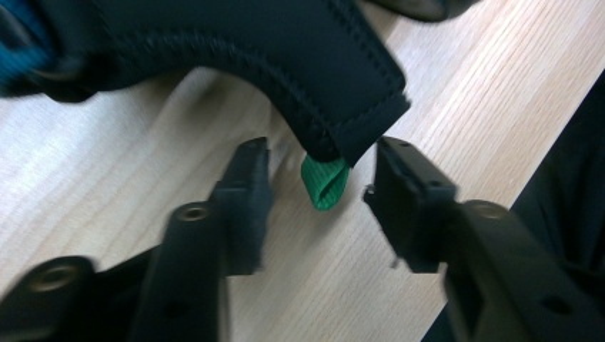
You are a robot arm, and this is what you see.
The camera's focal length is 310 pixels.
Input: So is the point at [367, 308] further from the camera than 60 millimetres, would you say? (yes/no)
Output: yes
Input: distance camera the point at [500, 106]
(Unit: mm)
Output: around 131 millimetres
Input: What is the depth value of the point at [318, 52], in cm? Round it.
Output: around 7 centimetres
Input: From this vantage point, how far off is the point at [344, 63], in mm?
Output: around 70 millimetres
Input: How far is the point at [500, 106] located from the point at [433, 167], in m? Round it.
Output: around 0.07 metres
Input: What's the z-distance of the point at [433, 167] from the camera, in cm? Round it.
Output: around 8 centimetres
